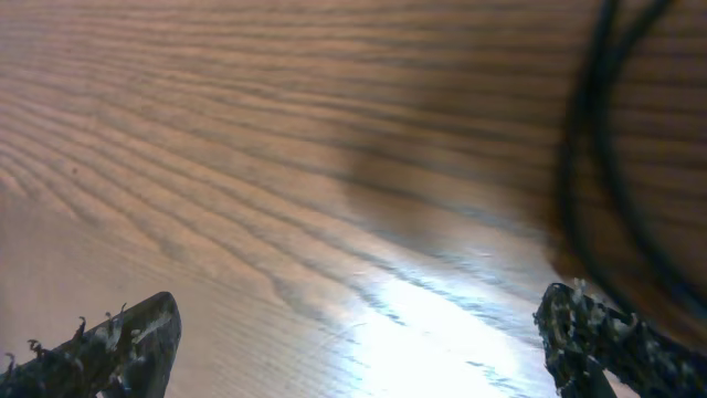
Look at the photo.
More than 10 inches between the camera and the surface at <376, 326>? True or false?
false
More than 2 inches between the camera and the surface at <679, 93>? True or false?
true
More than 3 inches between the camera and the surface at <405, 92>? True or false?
true
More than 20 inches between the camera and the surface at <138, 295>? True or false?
false
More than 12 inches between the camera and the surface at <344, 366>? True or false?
false
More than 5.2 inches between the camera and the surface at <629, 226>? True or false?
false
